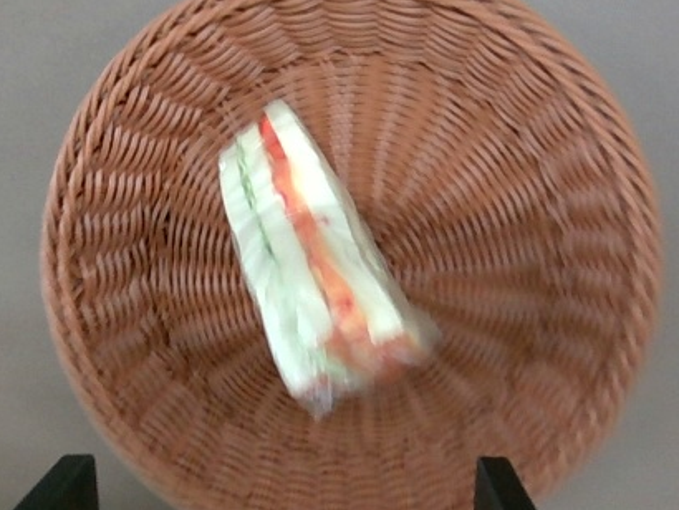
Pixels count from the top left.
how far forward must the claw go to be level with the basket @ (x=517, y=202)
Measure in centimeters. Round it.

18

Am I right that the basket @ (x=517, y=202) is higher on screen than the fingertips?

yes

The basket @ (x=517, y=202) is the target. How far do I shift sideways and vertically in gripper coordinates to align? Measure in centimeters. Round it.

11 to the right and 5 up

